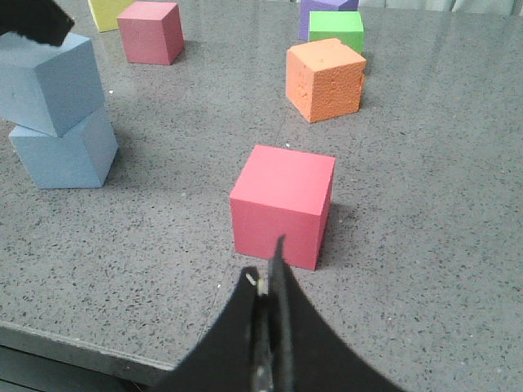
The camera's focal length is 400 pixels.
[request] Seen from the camera, which direction should I sweep my arm to get from the top block @ <51, 90> over to the orange foam cube @ <325, 77>: left or right?
[reply] right
[request] Making a collage where they overlap and the real depth order is kept, which of the red foam cube @ <280, 195> or the orange foam cube @ <325, 77> goes in front?
[reply] the red foam cube
[request] Suppose a leash fixed at the camera lets a toy go as far as the red foam cube @ <280, 195> at most. Could the toy get to the orange foam cube @ <325, 77>?
[reply] no
[request] After turning the picture upside down, would the red foam cube @ <280, 195> end up nearer the top edge than the orange foam cube @ <325, 77>?
[reply] yes
[request] After the wrist spins the camera 360 degrees about its viewing axis, where does the top block @ <51, 90> appear, left or right?
[reply] left
